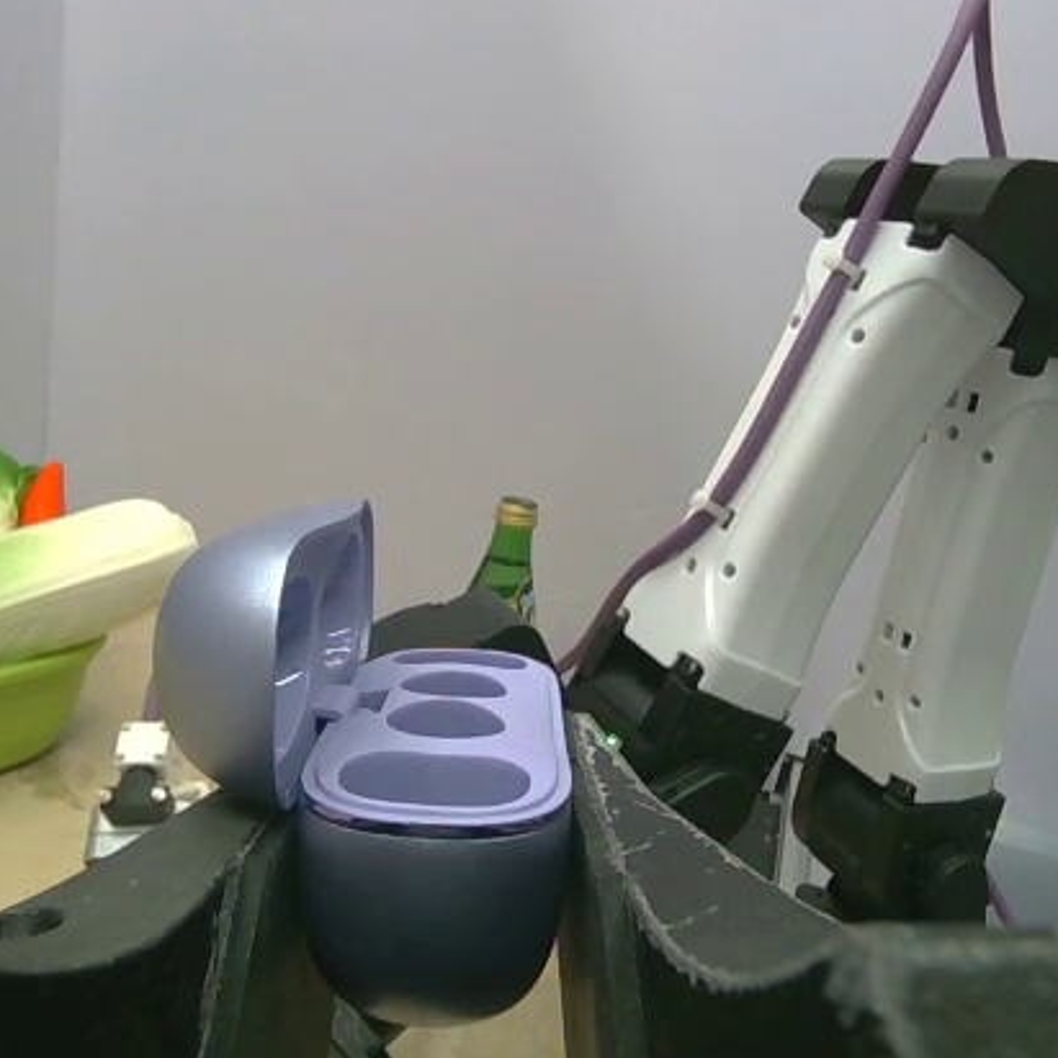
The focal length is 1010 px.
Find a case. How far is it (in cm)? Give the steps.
Location: (420, 760)
Opposite edges: (251, 529), (535, 977)
Size in the image = √((535 - 251)² + (977 - 529)²) = 530 px
Real size ≈ 5.9 cm
Depth = focal length · real size / size in the image = 1010 · 5.9 / 530 = 11.2 cm
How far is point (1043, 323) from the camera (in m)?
0.360
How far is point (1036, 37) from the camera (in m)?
0.624
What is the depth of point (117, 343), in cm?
91.0
